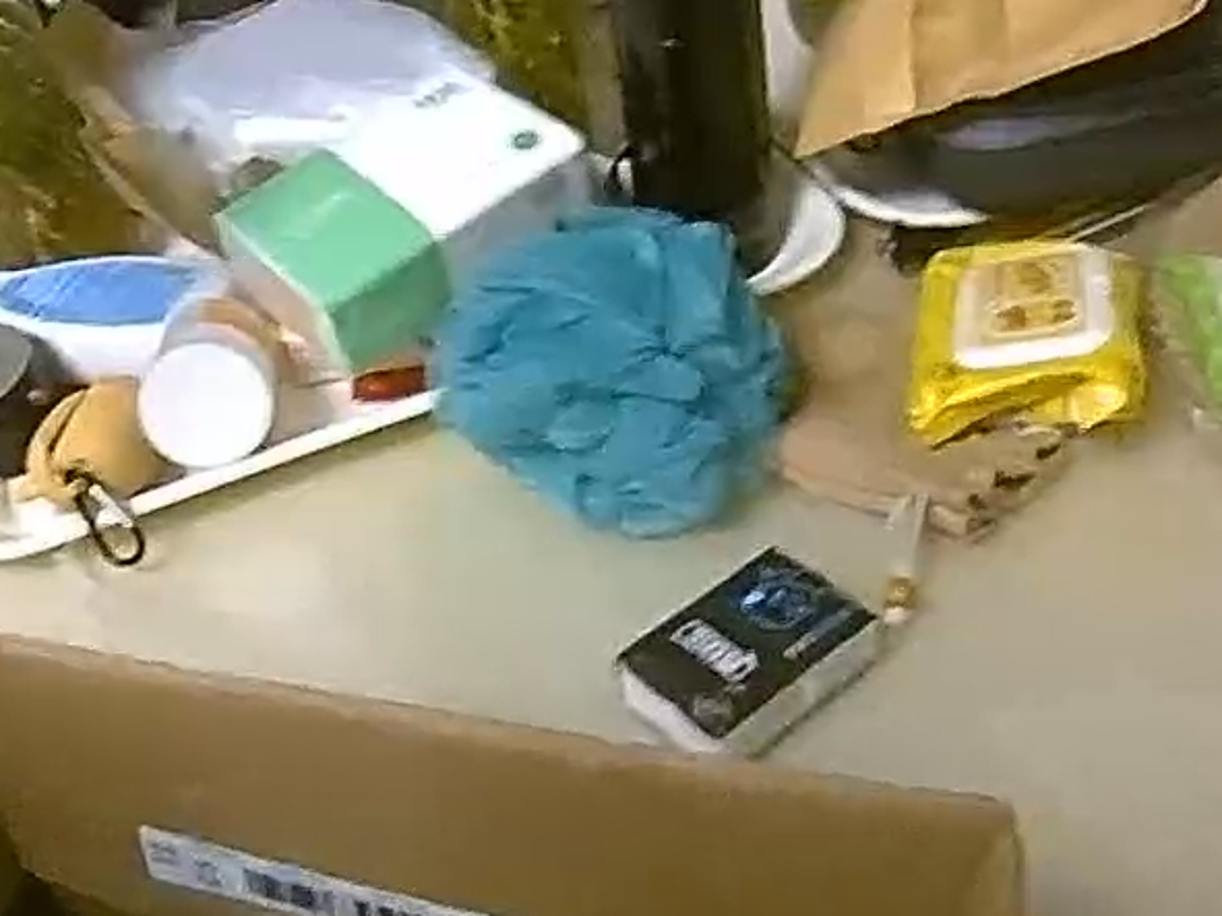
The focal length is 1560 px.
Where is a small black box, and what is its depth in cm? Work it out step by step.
Pixel: (743, 675)
Endpoints: (700, 597), (799, 720)
Apparent span = √((799 − 700)² + (720 − 597)²) = 158 px
Physical span ≈ 5.3 cm
Distance = focal length × physical span / apparent span = 1560 × 5.3 / 158 = 52.3 cm
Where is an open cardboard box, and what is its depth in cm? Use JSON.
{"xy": [418, 788], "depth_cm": 31.3}
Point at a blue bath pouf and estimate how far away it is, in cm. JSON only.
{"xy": [625, 375], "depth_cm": 53.2}
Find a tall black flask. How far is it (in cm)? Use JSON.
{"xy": [687, 3], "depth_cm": 59.2}
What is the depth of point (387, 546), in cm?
59.0
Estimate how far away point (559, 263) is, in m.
0.548
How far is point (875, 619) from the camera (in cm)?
49.6
